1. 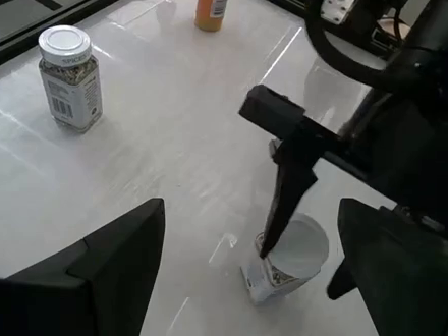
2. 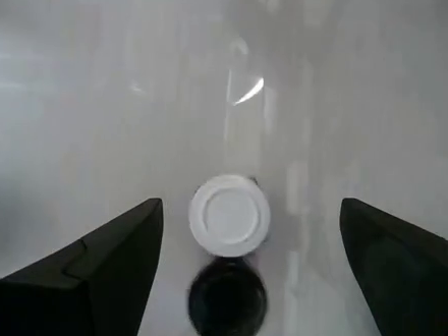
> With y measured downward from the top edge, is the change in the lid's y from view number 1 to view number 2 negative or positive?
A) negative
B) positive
B
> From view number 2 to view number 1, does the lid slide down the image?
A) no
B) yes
A
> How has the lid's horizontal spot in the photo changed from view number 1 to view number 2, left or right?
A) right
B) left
A
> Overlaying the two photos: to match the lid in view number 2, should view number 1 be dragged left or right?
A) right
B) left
A
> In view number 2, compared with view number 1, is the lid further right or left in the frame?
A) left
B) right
B
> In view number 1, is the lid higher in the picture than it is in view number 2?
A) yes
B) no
A
